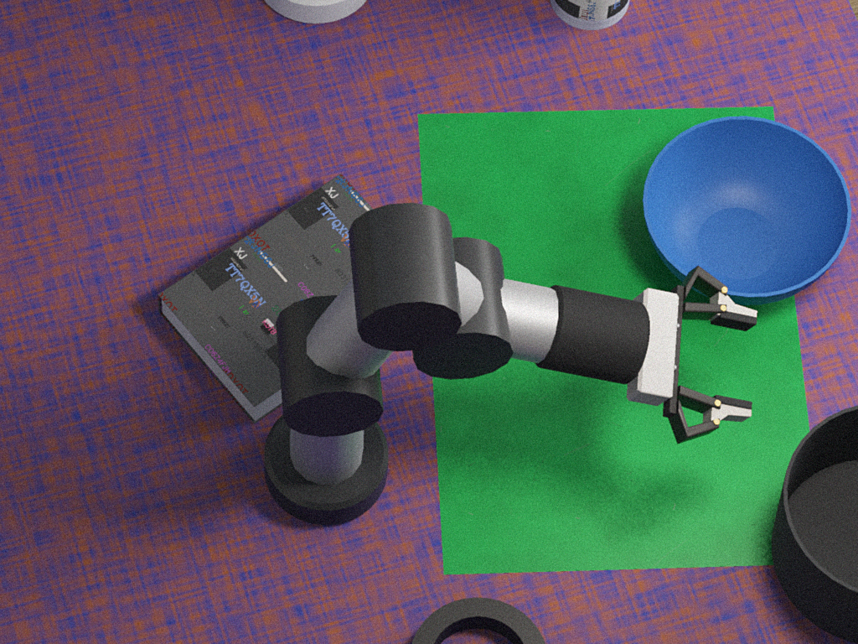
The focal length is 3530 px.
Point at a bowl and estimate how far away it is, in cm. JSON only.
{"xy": [747, 207], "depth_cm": 296.1}
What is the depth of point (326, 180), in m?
2.96
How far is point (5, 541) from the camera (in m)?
2.79
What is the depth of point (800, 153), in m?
2.94
